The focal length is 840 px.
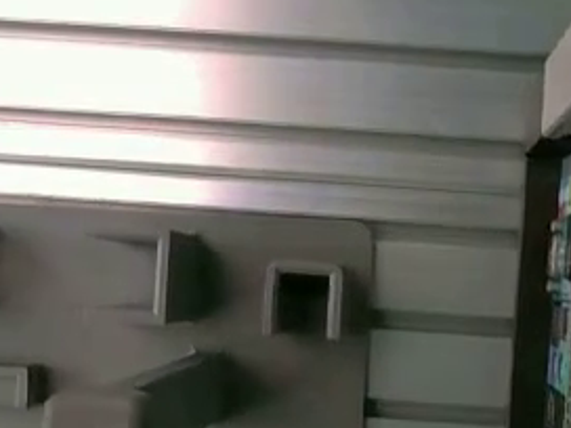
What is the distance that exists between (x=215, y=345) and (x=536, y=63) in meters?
0.190

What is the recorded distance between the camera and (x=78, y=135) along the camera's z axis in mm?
393

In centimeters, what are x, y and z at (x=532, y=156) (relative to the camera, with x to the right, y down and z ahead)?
(10.5, -2.5, 34.5)

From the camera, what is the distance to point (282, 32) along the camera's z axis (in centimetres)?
38.2

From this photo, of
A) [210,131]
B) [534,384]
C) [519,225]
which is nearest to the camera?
[534,384]

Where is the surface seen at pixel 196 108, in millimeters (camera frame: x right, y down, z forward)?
(-39, -47, 386)

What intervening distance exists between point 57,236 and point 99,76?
0.244ft

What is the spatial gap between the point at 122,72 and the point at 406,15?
130 mm

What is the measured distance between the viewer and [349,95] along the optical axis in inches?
14.81

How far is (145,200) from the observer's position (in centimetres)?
38.6

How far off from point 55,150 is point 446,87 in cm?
17.8

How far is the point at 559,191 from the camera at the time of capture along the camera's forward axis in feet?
1.119

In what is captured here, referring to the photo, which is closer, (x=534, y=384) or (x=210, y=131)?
(x=534, y=384)

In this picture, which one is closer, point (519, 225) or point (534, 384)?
point (534, 384)

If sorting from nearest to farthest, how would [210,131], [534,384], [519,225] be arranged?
[534,384], [519,225], [210,131]

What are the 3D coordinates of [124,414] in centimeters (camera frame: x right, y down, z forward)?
(-4.3, 5.5, 23.2)

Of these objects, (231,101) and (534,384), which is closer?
(534,384)

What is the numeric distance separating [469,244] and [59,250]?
18.2cm

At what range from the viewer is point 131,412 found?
23.2 cm

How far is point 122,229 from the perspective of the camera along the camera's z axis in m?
0.345

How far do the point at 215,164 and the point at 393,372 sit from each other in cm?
12.3

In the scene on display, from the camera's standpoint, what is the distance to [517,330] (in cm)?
34.2

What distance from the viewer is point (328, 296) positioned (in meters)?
0.328
